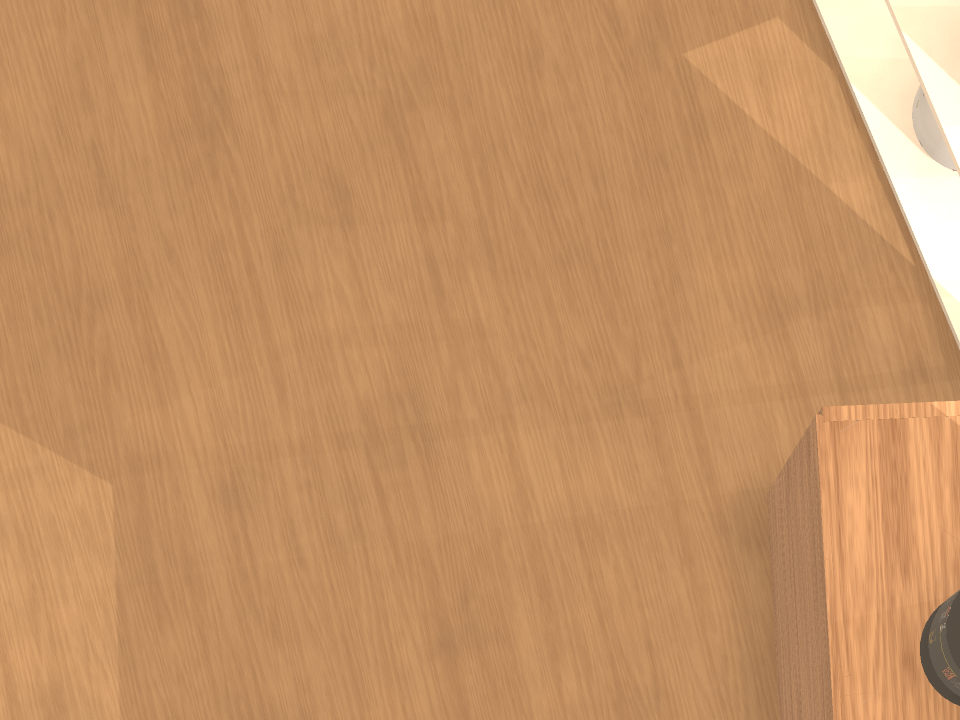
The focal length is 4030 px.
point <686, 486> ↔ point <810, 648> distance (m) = 0.3
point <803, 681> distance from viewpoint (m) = 2.2
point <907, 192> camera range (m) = 2.4
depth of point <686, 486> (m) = 2.4
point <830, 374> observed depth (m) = 2.4
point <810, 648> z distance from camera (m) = 2.1
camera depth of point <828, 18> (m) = 2.4
